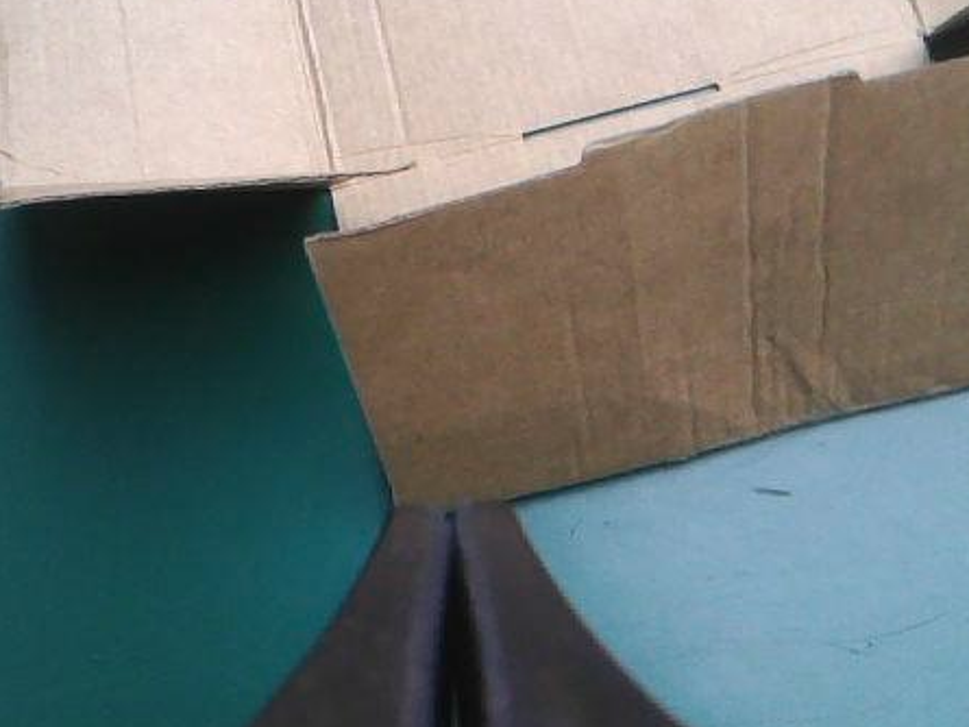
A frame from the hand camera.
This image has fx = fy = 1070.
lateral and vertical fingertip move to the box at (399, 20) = Left: 1.1 cm, up: 3.4 cm
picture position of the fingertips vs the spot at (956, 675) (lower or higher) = Higher
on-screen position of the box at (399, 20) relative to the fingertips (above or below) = Above
